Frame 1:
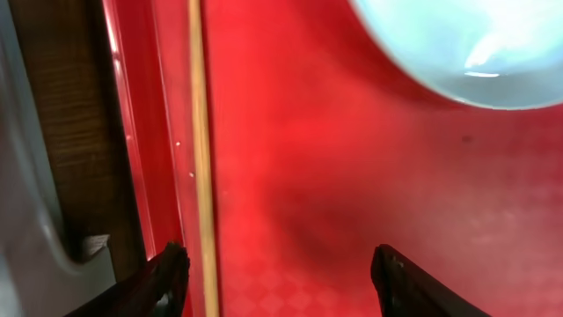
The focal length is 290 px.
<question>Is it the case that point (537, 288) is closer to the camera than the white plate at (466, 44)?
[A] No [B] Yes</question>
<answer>A</answer>
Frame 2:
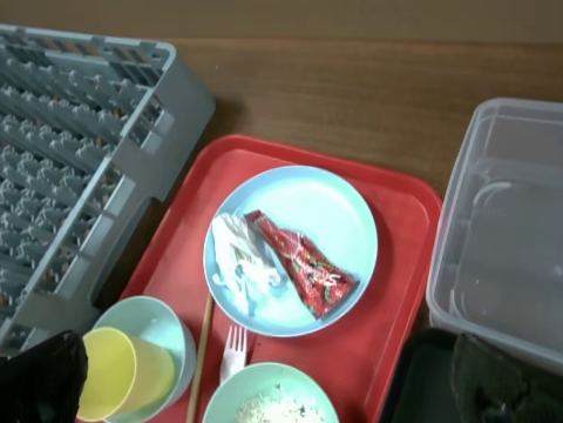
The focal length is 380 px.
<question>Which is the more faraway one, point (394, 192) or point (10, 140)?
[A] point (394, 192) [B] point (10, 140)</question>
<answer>B</answer>
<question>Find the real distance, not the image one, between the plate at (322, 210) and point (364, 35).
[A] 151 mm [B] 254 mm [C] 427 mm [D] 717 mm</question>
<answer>B</answer>
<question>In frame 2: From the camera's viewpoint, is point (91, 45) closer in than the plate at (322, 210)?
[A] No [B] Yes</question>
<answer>A</answer>
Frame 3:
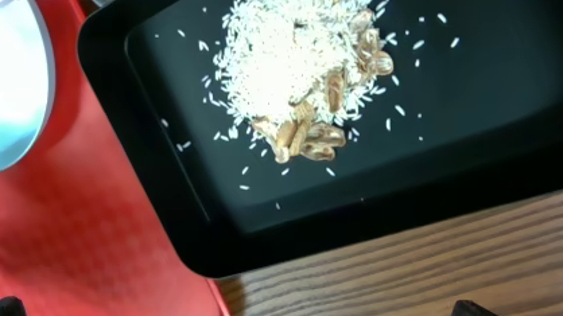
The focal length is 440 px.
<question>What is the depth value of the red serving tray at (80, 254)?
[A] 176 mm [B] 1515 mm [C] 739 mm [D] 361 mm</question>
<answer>D</answer>
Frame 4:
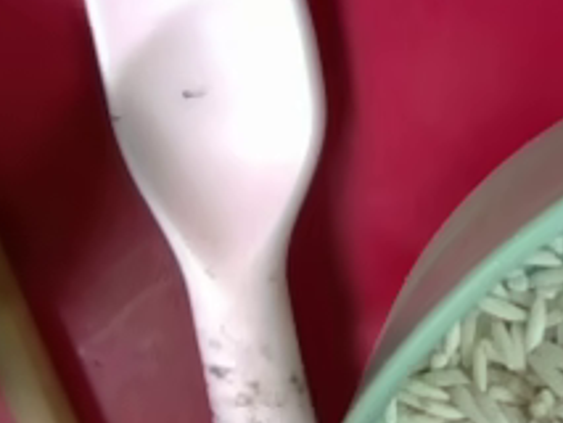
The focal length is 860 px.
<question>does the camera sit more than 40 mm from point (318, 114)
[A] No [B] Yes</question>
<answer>B</answer>
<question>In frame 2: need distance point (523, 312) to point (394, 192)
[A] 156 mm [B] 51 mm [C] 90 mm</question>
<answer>A</answer>
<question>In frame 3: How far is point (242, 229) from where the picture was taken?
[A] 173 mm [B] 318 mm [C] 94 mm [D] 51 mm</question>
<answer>B</answer>
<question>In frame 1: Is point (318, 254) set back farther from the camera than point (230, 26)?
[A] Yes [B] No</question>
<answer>A</answer>
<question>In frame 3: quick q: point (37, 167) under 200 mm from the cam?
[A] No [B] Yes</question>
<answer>A</answer>
